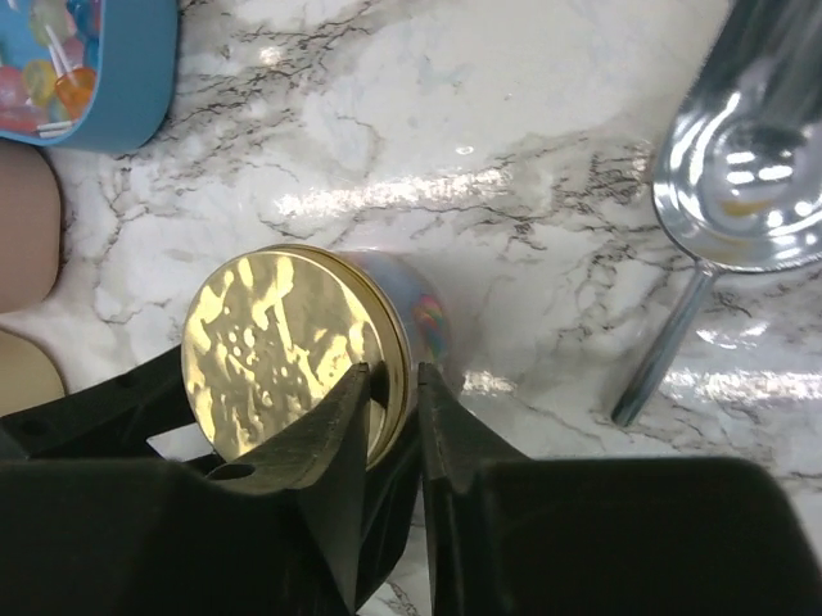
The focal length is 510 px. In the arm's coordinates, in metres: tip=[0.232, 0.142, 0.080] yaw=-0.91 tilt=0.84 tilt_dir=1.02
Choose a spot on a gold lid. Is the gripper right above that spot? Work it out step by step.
Gold lid: pixel (278, 324)
Where the gripper would land: (397, 375)
Offset right in the picture ~ -0.041 m
Offset up in the picture ~ 0.014 m
Picture right, in the arm's axes = (cos(yaw), sin(yaw)) = (cos(-0.91), sin(-0.91)) = (0.614, -0.790)
Picture up, in the arm's axes = (-sin(yaw), cos(yaw)) = (0.790, 0.614)
Move = offset right * picture right + offset up * picture up = -0.041 * (0.614, -0.790) + 0.014 * (0.790, 0.614) = (-0.014, 0.041) m
Goal = tip + move = (0.232, 0.142) + (-0.014, 0.041) = (0.218, 0.183) m
Distance to move = sqrt((-0.014)**2 + 0.041**2) = 0.043 m
Lined up (within 0.02 m)? 0.043 >= 0.02, so no
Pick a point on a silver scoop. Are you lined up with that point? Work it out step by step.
Silver scoop: pixel (737, 172)
Where the gripper would land: (397, 375)
Offset right in the picture ~ 0.095 m
Offset up in the picture ~ 0.060 m
Picture right, in the arm's axes = (cos(yaw), sin(yaw)) = (cos(-0.91), sin(-0.91)) = (0.614, -0.790)
Picture up, in the arm's axes = (-sin(yaw), cos(yaw)) = (0.790, 0.614)
Move = offset right * picture right + offset up * picture up = 0.095 * (0.614, -0.790) + 0.060 * (0.790, 0.614) = (0.106, -0.038) m
Goal = tip + move = (0.232, 0.142) + (0.106, -0.038) = (0.338, 0.104) m
Distance to move = sqrt(0.106**2 + (-0.038)**2) = 0.113 m
Lined up (within 0.02 m)? 0.113 >= 0.02, so no
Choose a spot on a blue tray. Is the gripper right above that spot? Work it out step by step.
Blue tray: pixel (130, 103)
Where the gripper would land: (397, 375)
Offset right in the picture ~ -0.138 m
Offset up in the picture ~ 0.104 m
Picture right, in the arm's axes = (cos(yaw), sin(yaw)) = (cos(-0.91), sin(-0.91)) = (0.614, -0.790)
Picture up, in the arm's axes = (-sin(yaw), cos(yaw)) = (0.790, 0.614)
Move = offset right * picture right + offset up * picture up = -0.138 * (0.614, -0.790) + 0.104 * (0.790, 0.614) = (-0.003, 0.173) m
Goal = tip + move = (0.232, 0.142) + (-0.003, 0.173) = (0.229, 0.315) m
Distance to move = sqrt((-0.003)**2 + 0.173**2) = 0.173 m
Lined up (within 0.02 m)? 0.173 >= 0.02, so no
